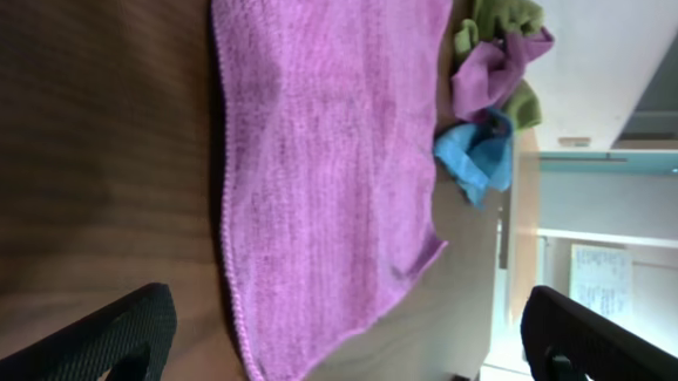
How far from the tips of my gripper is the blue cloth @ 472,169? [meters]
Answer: Roughly 0.379 meters.
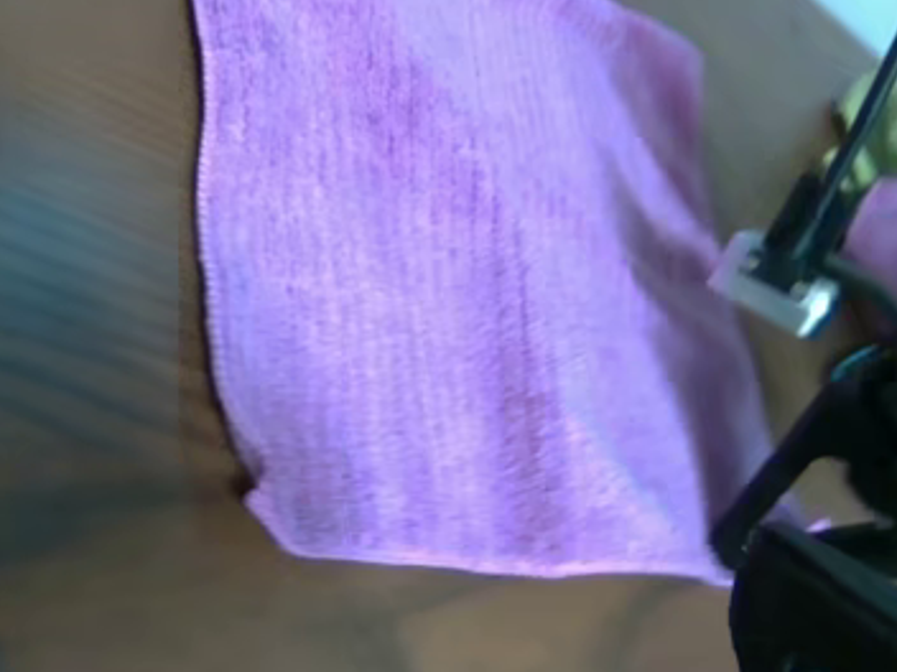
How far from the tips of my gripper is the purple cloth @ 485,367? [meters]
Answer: Roughly 0.194 meters.
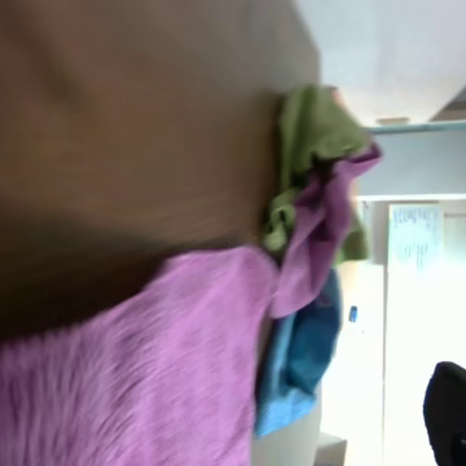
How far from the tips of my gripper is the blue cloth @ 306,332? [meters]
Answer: Roughly 0.398 meters.
